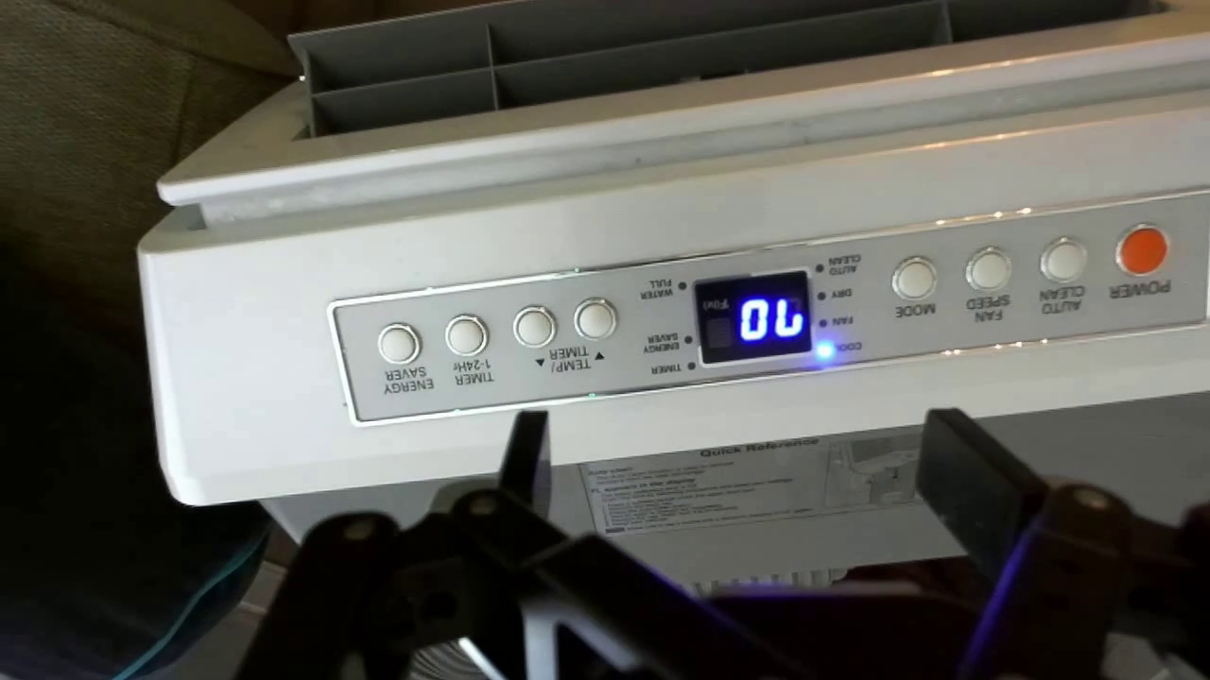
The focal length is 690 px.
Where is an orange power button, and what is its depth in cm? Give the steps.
Pixel: (1143, 250)
Edges: (1121, 240), (1163, 261)
Apparent size = √((1163 − 1121)² + (261 − 240)²) = 47 px
True size ≈ 1.7 cm
Distance = focal length × true size / apparent size = 690 × 1.7 / 47 = 25.0 cm
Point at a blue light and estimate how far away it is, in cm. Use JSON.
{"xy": [824, 351], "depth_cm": 25.4}
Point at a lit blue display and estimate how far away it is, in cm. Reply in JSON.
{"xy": [754, 318], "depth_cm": 25.2}
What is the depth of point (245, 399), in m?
0.267
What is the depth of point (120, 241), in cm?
38.5
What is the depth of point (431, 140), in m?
0.256
